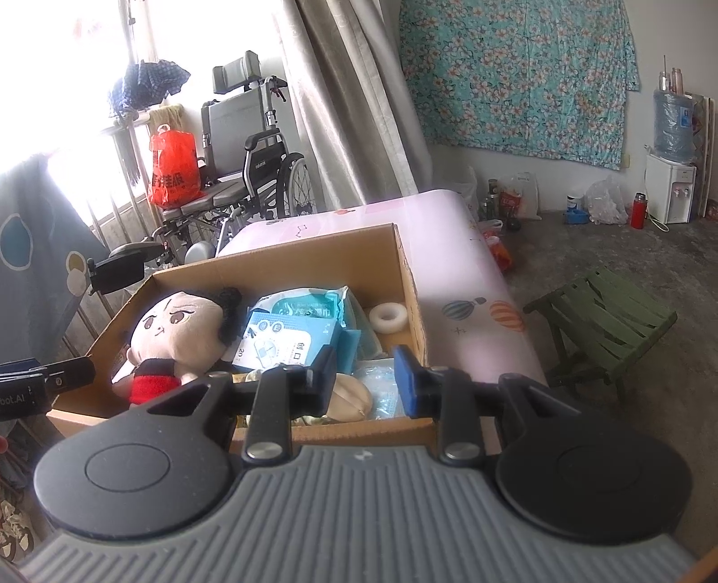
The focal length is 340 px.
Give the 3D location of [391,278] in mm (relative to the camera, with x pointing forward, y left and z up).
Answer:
(438, -35, 4)

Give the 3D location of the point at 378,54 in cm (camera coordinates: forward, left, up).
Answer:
(96.2, -4.6, 77.2)

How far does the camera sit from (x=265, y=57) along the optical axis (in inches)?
70.71

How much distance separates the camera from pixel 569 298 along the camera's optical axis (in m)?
0.631

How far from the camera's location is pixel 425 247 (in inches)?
22.96

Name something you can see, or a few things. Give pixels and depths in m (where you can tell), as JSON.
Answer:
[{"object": "open cardboard box", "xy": [404, 269]}, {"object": "green folding stool", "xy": [601, 328], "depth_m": 0.528}, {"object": "white tape roll", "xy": [388, 316], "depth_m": 0.420}, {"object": "water dispenser", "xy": [671, 189]}, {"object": "plush doll", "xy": [175, 328], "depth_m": 0.344}]

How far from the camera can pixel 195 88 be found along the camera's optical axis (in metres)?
2.045

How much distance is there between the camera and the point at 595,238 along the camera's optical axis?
141.8 cm

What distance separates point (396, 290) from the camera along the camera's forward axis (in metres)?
0.445

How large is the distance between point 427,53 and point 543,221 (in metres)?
1.132

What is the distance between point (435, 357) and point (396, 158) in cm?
92.5

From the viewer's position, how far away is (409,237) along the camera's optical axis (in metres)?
0.646

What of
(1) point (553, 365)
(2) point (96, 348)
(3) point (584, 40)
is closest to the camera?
(2) point (96, 348)

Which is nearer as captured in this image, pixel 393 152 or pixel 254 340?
pixel 254 340

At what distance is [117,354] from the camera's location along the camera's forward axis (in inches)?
14.49

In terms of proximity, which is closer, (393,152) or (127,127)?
(393,152)

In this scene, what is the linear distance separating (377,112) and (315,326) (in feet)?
3.109

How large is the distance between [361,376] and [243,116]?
194.0 centimetres
